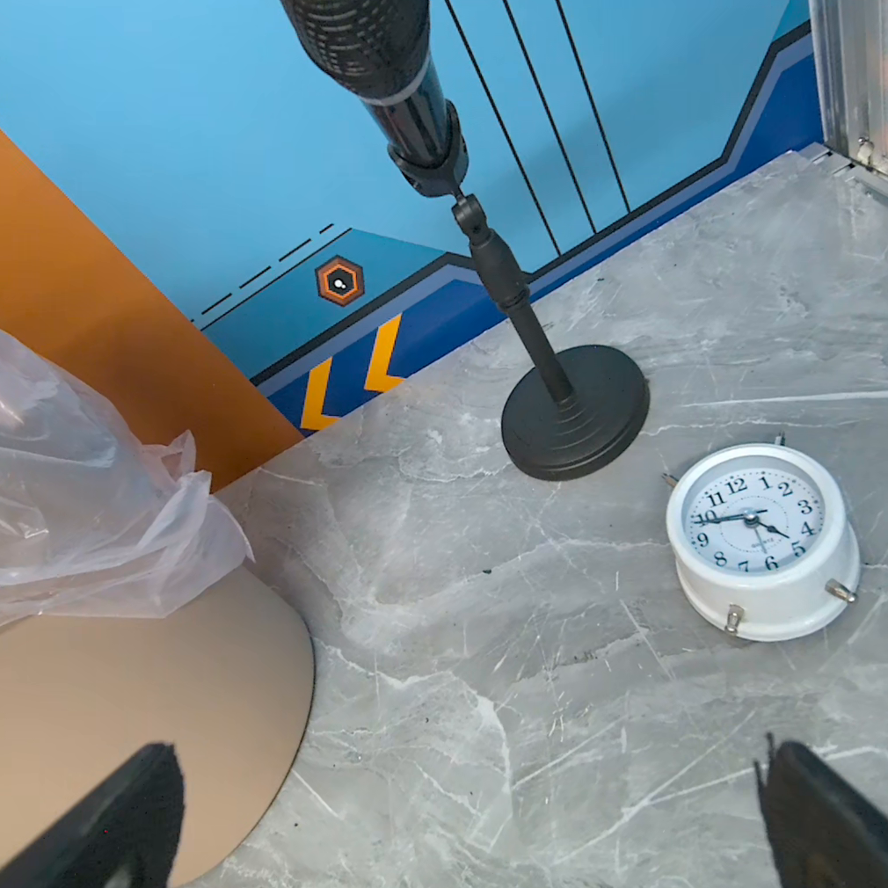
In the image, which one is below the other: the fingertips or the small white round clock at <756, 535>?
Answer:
The fingertips appear below the small white round clock at <756, 535> in the image.
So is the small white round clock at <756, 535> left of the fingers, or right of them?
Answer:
Easy: right.
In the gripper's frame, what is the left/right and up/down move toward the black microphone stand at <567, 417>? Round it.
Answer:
In the gripper's own frame, pointing the fingers straight at the black microphone stand at <567, 417> calls for a shift of 0.08 m right and 0.10 m down.
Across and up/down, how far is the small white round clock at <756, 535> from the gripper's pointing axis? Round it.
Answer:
The alignment correction needed for the small white round clock at <756, 535> in the gripper's frame is 0.14 m right and 0.09 m down.
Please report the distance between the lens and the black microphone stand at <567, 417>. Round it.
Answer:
Maybe 0.43 m.
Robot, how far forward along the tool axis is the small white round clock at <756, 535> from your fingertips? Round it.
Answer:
The small white round clock at <756, 535> is 0.18 m ahead.
